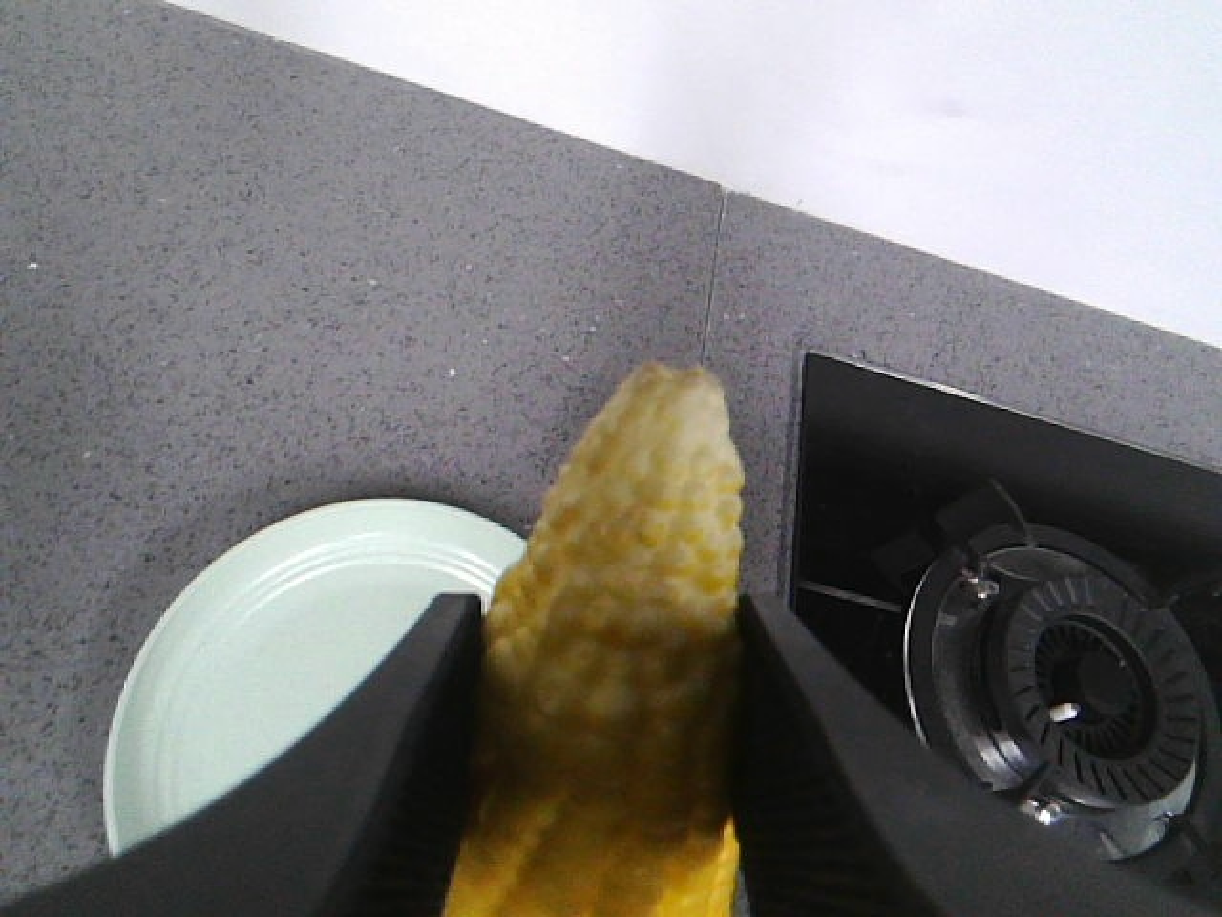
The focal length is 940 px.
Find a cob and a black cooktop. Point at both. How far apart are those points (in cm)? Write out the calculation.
Cob: at (600, 810), depth ≈ 10.2 cm
Black cooktop: at (1007, 572), depth ≈ 49.2 cm
Gap in the image plane ≈ 20.9 cm
Depth gap = 49.2 − 10.2 = 39.0 cm
Distance = √(gap in the image plane² + depth gap²) = √(20.9² + 39.0²) = 44.2 cm
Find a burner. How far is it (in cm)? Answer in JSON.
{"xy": [1054, 679], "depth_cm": 45.5}
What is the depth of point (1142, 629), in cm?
47.7
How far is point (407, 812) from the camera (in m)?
0.080
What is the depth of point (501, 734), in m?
0.106
